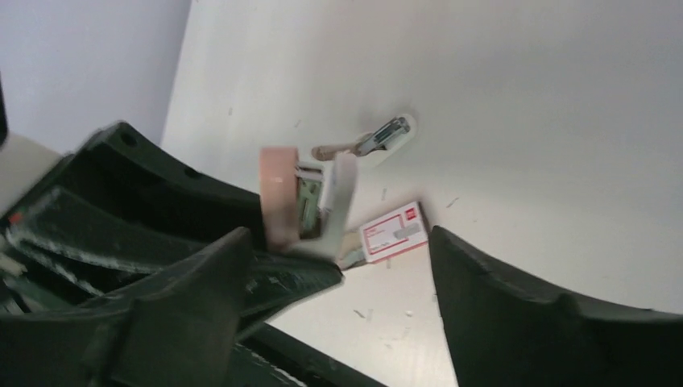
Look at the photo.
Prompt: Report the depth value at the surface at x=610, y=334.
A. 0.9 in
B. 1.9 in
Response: B.

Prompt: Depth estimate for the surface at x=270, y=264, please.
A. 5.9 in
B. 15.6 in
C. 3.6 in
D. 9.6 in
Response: A.

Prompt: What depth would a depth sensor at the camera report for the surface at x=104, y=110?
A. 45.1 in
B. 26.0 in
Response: B.

